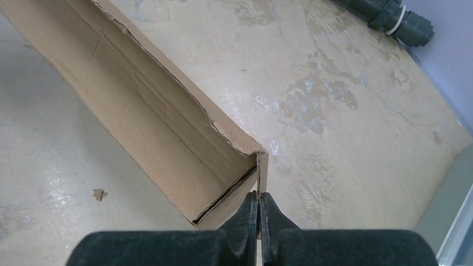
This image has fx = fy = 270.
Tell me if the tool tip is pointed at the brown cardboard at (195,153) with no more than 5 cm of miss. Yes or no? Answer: Yes
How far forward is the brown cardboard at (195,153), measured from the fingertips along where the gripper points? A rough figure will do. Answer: 2 cm
